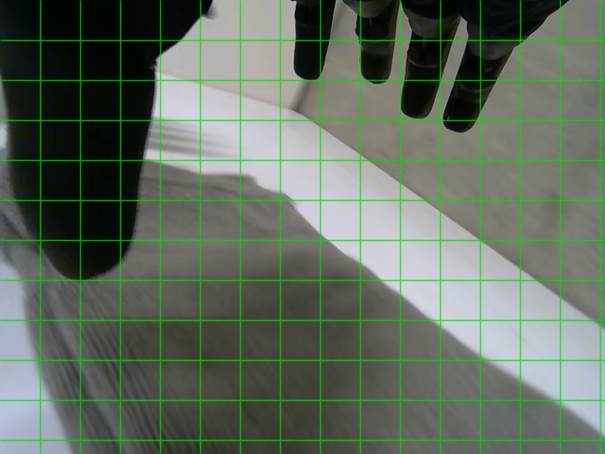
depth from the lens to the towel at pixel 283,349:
211 millimeters
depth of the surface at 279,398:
182 millimeters
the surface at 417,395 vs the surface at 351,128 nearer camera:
the surface at 417,395
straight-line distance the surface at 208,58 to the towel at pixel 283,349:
654 millimeters
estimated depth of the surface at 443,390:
237 millimeters
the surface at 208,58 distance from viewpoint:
710 millimeters
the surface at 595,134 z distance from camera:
519 millimeters
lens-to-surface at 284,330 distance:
225 millimeters
